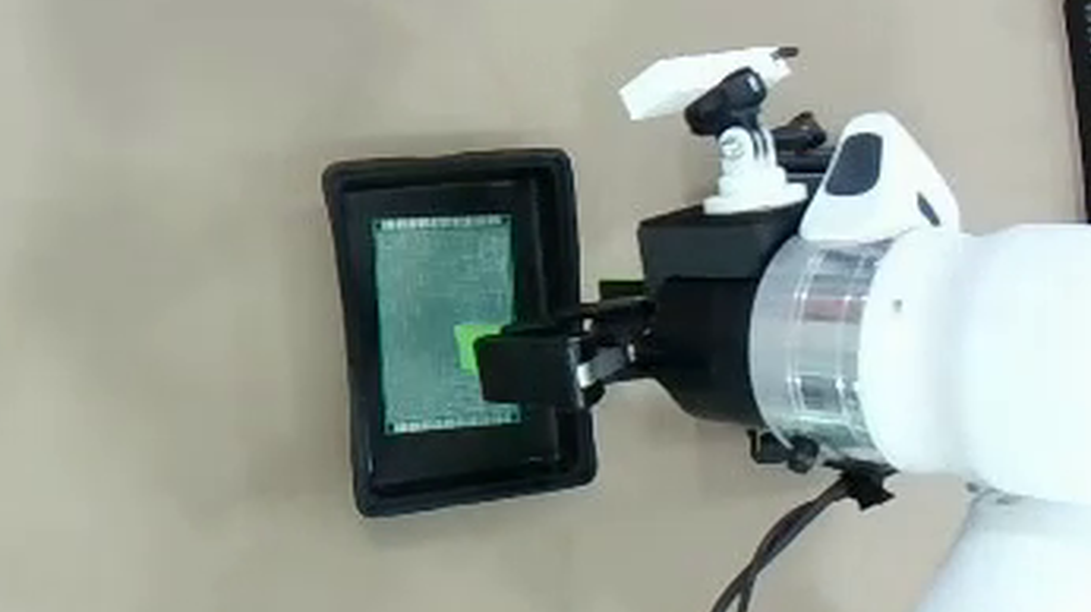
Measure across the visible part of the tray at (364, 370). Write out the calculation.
Physical size ≈ 18.9 cm
Edges: (445, 154), (480, 500)
Apparent size = √((480 − 445)² + (500 − 154)²) = 348 px
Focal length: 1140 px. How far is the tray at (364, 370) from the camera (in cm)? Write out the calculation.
Distance = focal length × physical size / apparent size = 1140 × 18.9 / 348 = 61.9 cm
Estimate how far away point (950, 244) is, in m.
0.350
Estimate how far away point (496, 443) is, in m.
0.655
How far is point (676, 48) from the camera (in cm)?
64.9
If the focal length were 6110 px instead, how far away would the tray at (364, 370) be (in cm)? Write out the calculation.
Distance = focal length × physical size / apparent size = 6110 × 18.9 / 348 = 331.8 cm
